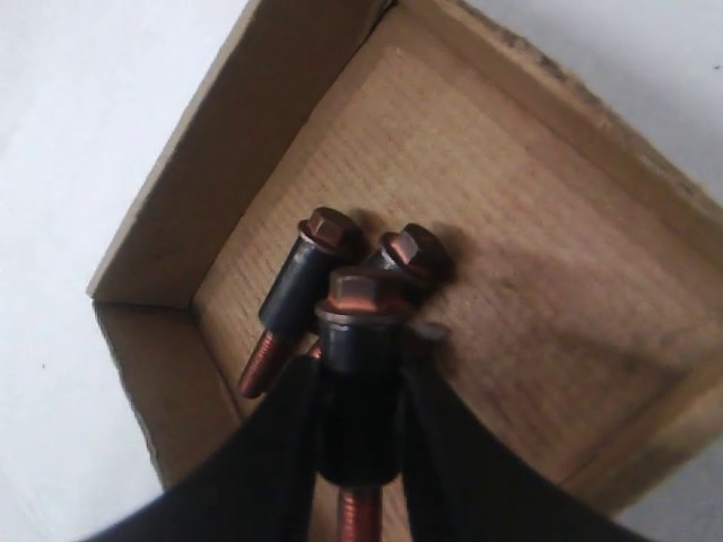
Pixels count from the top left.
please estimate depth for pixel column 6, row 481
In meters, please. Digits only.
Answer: 0.327
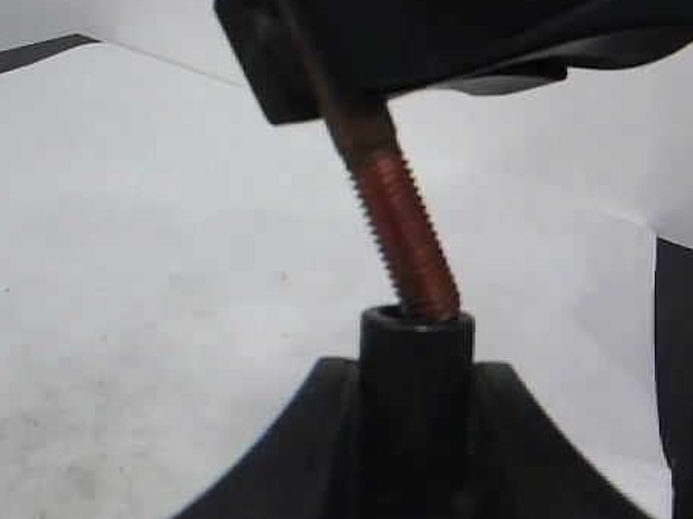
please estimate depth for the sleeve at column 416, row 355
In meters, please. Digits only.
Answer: 0.108
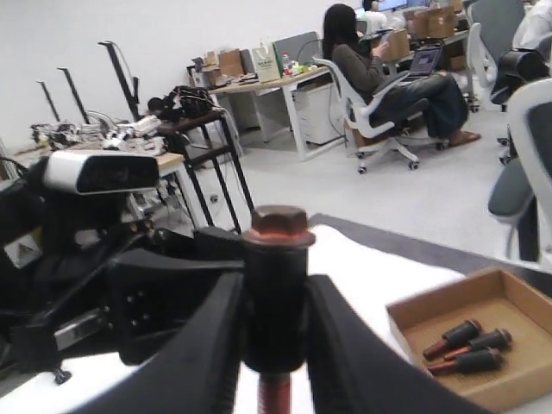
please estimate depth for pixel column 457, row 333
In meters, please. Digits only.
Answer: 0.484
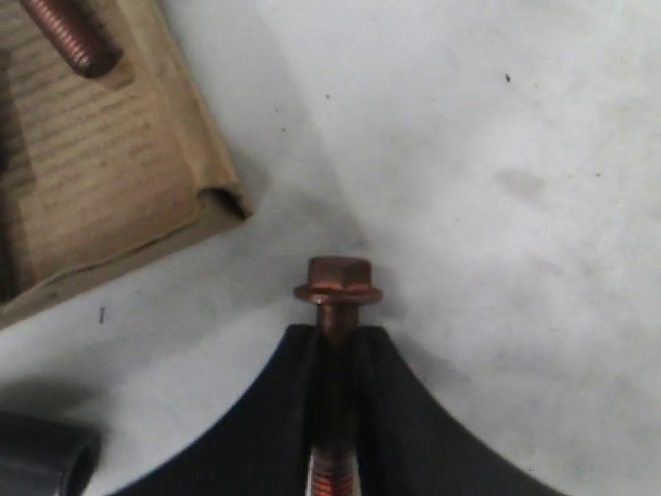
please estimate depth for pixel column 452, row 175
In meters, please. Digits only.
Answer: 0.130
